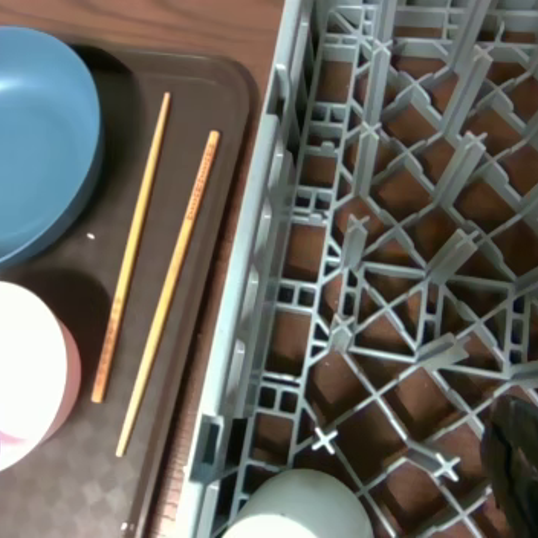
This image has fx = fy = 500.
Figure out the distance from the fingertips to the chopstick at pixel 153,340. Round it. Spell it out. Twenty-five centimetres.
